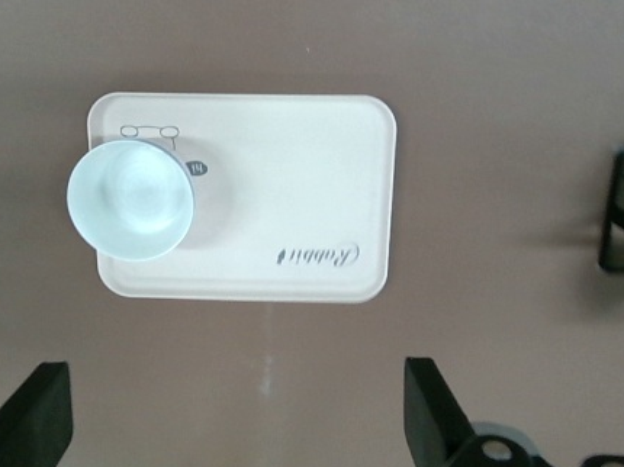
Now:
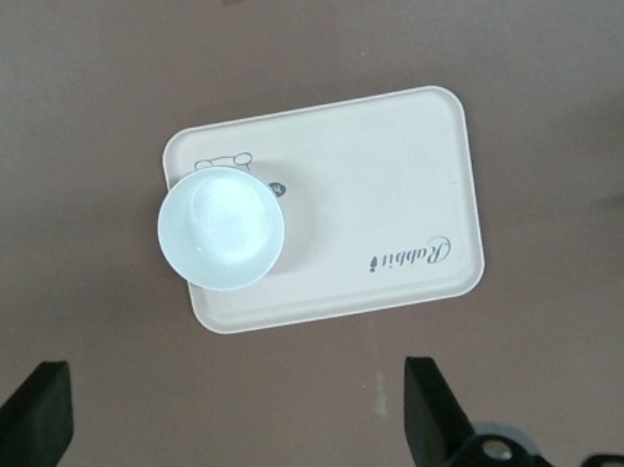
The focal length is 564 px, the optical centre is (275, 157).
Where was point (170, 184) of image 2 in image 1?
[91, 144]
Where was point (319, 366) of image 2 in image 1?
[213, 341]
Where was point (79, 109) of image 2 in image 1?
[9, 50]
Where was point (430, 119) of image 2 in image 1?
[362, 128]
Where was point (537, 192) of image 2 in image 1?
[453, 218]
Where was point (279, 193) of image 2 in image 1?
[200, 172]
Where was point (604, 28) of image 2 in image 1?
[553, 71]
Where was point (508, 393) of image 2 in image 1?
[386, 396]
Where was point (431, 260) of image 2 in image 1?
[338, 263]
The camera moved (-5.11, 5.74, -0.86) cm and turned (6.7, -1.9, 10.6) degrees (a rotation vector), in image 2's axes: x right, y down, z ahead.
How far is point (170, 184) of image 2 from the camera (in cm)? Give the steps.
Match in image 1: (91, 144)
Lens distortion: small
Without the rotation = (91, 144) rotated by (-6.7, 1.9, -10.6) degrees = (117, 242)
Shift in y = 242 - 184 = 58 px
Pixels from centre = 242 - 157 = 85 px
Depth = (focal length * move down - pixels from centre * move ahead) / shift = (564 * 5.74 - 85 * (-0.86)) / 58 = (3237.36 - (-73.1)) / 58 = 3310.46 / 58 = 57.1 cm
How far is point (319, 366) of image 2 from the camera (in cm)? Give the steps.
Match in image 1: (213, 341)
Lens distortion: small
Without the rotation = (213, 341) rotated by (-6.7, 1.9, -10.6) degrees = (272, 423)
Shift in y = 423 - 366 = 57 px
Pixels from centre = 423 - 157 = 266 px
Depth = (focal length * move down - pixels from centre * move ahead) / shift = (564 * 5.74 - 266 * (-0.86)) / 57 = (3237.36 - (-228.76)) / 57 = 3466.12 / 57 = 60.8 cm
